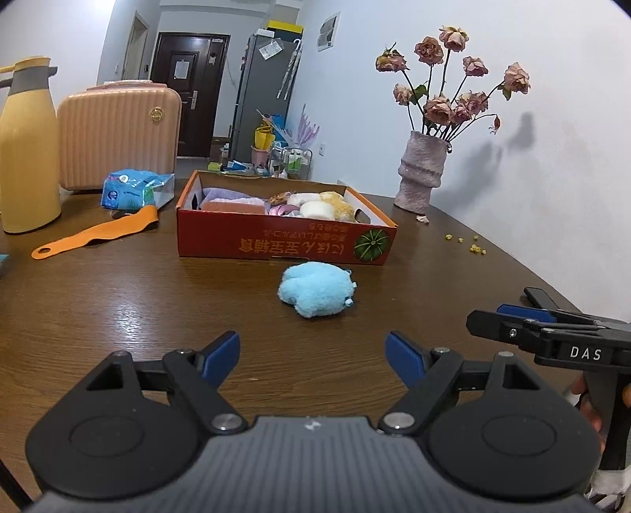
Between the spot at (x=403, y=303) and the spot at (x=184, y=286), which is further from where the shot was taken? The spot at (x=403, y=303) is further away.
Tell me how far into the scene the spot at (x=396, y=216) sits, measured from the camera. 30.6 inches, roughly.
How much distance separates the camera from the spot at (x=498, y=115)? 28.3 inches.
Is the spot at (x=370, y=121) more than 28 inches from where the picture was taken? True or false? true
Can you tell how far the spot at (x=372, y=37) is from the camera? Depth: 53.9 inches.
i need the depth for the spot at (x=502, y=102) Close to 27.3 inches.
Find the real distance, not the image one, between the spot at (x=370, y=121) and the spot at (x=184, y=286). Just about 58.7 inches.
